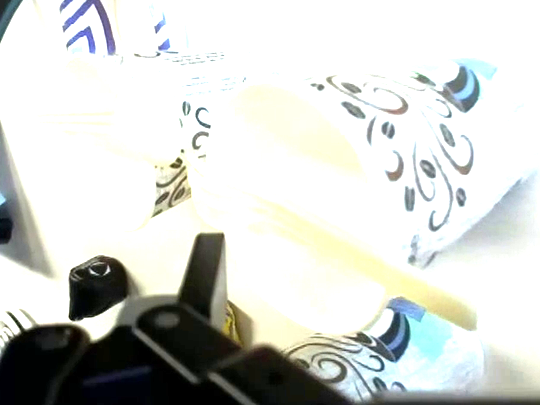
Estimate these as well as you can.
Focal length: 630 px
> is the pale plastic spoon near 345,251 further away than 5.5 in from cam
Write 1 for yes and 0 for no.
1
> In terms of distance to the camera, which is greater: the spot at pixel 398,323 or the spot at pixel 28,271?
spot at pixel 28,271
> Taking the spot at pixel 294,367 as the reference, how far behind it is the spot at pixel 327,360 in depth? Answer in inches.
7.1
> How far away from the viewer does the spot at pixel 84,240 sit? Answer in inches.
29.3
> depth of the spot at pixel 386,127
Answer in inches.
7.3
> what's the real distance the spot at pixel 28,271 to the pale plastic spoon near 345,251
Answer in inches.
35.8
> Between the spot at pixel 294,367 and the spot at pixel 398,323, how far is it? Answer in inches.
8.6
